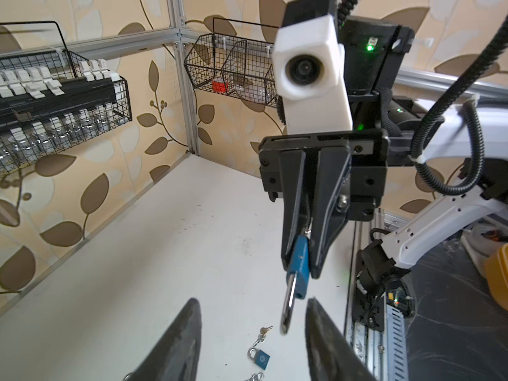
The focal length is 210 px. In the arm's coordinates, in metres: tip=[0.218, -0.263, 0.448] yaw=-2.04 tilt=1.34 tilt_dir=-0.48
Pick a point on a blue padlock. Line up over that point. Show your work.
Blue padlock: pixel (300, 260)
Spot straight below the gripper: below the picture
Offset right in the picture ≈ 0.027 m
Offset up in the picture ≈ 0.028 m
Picture right, in the arm's axes = (cos(yaw), sin(yaw)) = (cos(-2.04), sin(-2.04)) = (-0.452, -0.892)
Picture up, in the arm's axes = (-sin(yaw), cos(yaw)) = (0.892, -0.452)
Move = offset right × picture right + offset up × picture up = 0.027 × (-0.452, -0.892) + 0.028 × (0.892, -0.452) = (0.013, -0.037) m
New position = tip + move = (0.218, -0.263) + (0.013, -0.037) = (0.231, -0.300) m
Length of the move = √(0.013² + (-0.037)²) = 0.039 m
Already lined up (within 0.02 m)? 0.039 ≥ 0.02, so no
